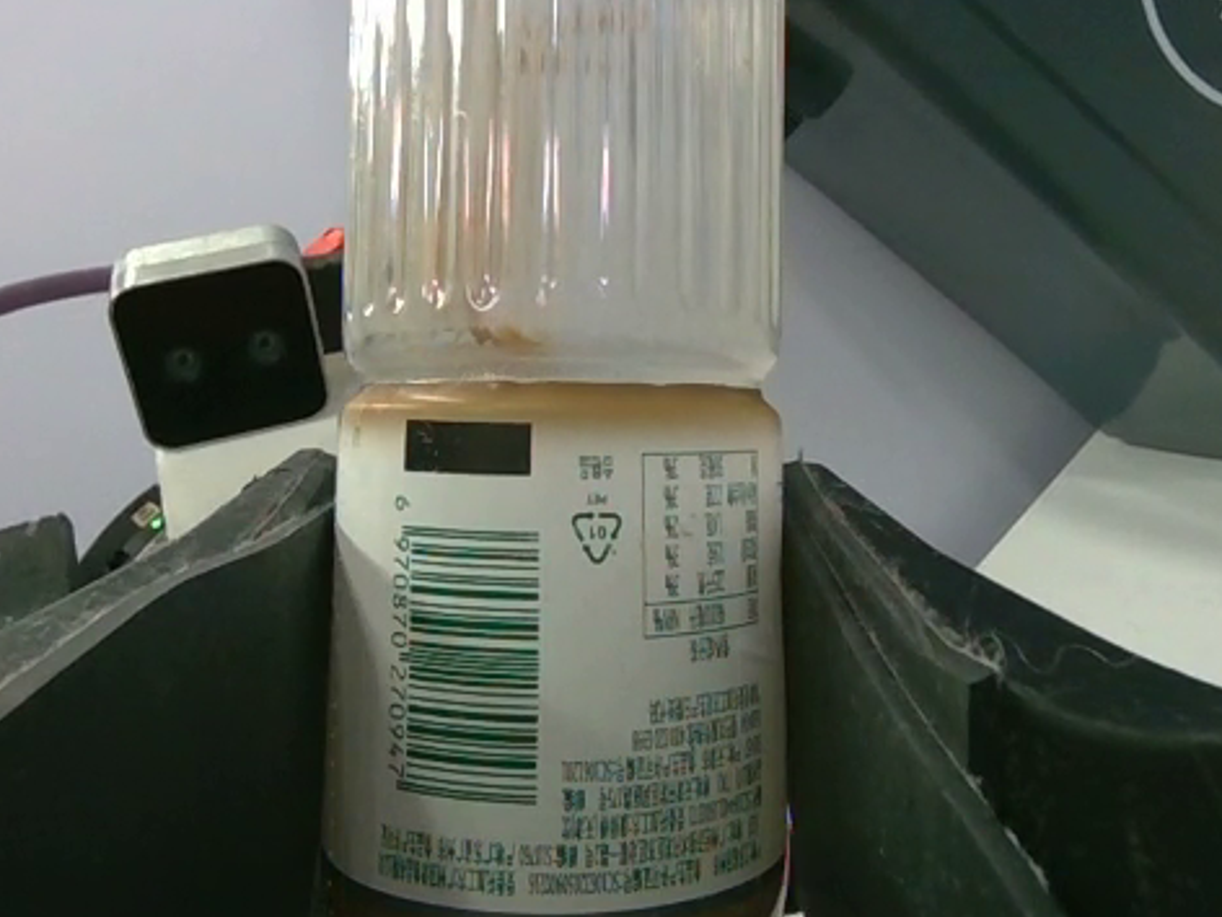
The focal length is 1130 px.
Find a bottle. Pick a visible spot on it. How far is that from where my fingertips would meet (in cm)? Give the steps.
Where the fingertips would meet: at (561, 473), depth ≈ 14.9 cm
Bottle: at (557, 490), depth ≈ 10.6 cm
Ahead = object depth - fingertip depth = 10.6 - 14.9 = -4.3 cm
Right of the fingertips ≈ 0.0 cm
Down from the fingertips ≈ -0.4 cm
Distance = √(ahead² + right² + down²) = √((-4.3)² + 0.0² + (-0.4)²) = 4.3 cm
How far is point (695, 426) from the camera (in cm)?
11.1
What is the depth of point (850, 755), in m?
0.10
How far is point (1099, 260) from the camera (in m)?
0.50
